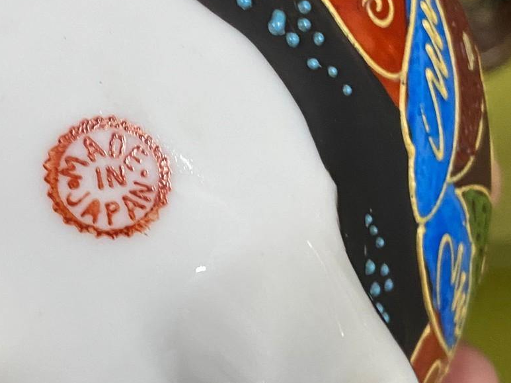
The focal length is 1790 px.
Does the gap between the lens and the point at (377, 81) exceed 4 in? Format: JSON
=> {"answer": true}
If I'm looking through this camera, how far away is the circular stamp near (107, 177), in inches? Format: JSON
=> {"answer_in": 8.5}
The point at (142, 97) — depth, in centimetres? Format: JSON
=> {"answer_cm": 21.6}
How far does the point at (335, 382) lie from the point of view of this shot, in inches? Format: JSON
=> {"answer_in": 8.2}
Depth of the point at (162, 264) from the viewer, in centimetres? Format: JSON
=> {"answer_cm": 21.7}
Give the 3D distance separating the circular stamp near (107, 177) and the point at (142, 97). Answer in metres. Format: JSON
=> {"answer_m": 0.011}
